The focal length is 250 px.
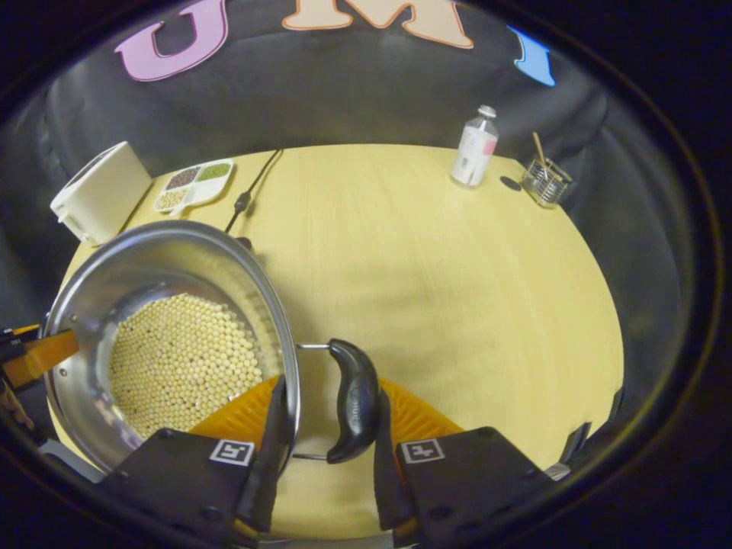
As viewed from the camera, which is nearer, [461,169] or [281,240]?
[281,240]

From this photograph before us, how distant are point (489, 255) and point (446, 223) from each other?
2.85 inches

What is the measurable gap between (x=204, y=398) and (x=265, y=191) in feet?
0.955

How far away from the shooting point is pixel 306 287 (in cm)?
22.3

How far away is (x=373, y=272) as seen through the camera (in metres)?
0.242

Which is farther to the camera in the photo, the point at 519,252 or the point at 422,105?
the point at 422,105

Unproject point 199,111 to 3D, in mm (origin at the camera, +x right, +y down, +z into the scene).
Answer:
(-285, -353, 273)

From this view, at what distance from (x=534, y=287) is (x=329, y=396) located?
282 millimetres

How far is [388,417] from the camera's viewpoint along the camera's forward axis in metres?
0.088

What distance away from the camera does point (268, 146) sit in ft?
1.306

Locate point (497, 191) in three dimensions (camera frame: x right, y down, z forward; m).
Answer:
(0.249, -0.170, 0.382)

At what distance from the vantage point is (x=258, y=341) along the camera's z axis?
161 mm

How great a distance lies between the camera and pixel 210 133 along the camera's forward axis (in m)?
0.327

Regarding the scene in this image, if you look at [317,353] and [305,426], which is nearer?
[305,426]

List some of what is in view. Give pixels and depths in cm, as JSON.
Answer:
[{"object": "side handle", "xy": [354, 400], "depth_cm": 10.0}]

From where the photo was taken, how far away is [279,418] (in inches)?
3.21

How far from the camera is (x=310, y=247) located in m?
0.250

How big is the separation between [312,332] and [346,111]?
44.1cm
